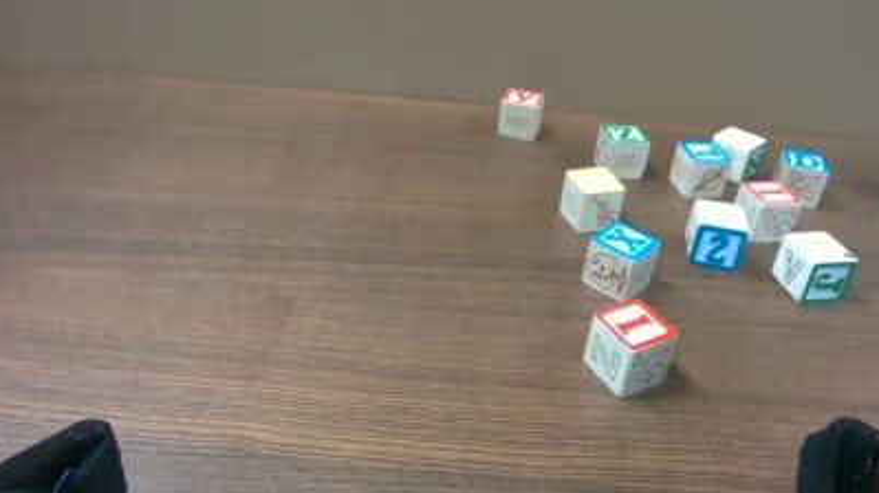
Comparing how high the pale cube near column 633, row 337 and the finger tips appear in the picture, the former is higher.
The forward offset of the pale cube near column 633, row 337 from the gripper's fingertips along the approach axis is 19.9 cm.
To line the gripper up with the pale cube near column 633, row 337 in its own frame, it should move 7.4 cm to the right and 12.8 cm down.
